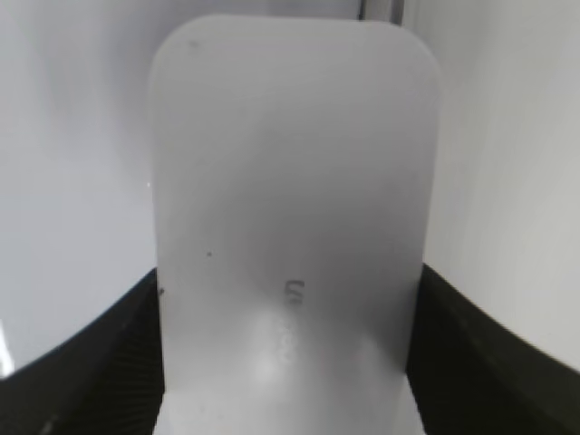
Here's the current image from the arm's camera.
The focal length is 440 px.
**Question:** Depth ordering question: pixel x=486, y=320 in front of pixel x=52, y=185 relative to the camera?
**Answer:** yes

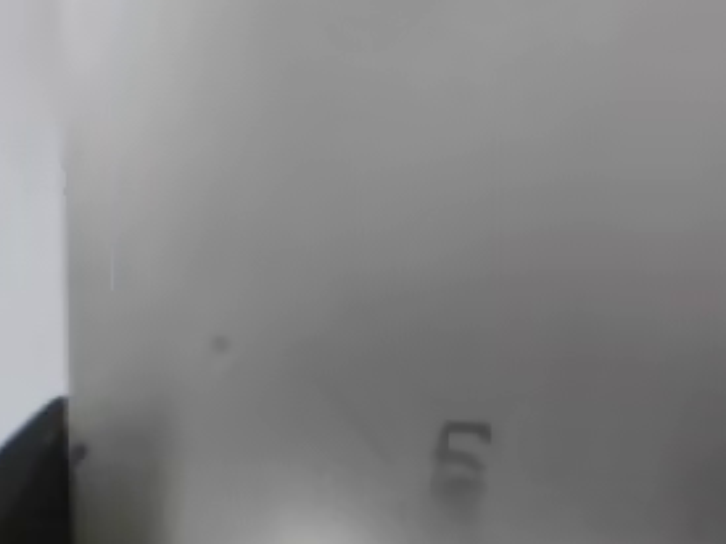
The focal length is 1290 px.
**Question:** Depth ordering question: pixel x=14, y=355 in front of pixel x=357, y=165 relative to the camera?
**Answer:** no

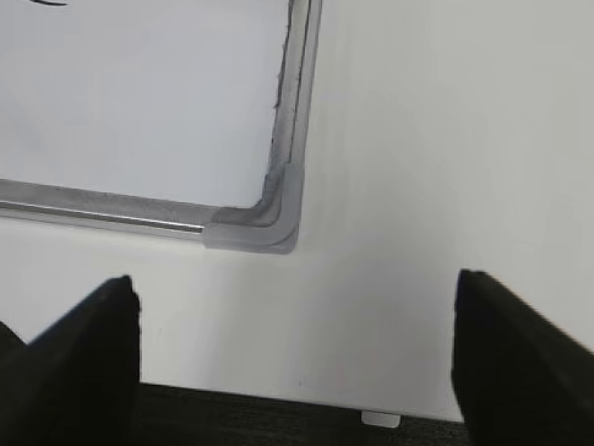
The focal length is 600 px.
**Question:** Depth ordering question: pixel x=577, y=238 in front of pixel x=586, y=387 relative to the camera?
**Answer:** no

